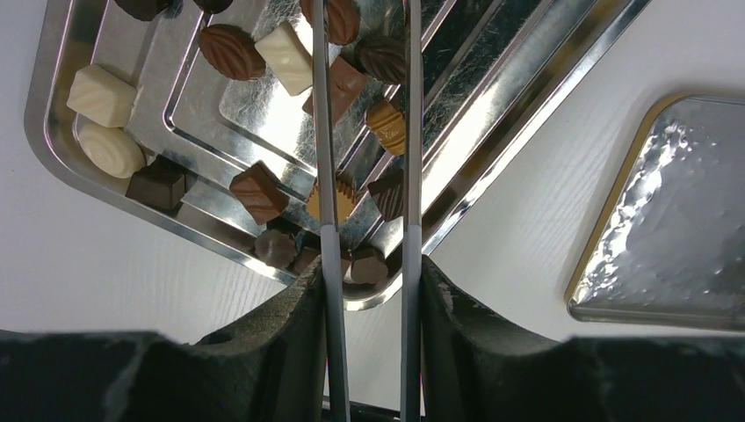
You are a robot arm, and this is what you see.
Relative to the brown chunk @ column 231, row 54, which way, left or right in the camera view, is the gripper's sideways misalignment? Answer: right
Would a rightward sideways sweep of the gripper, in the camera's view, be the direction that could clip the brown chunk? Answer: no
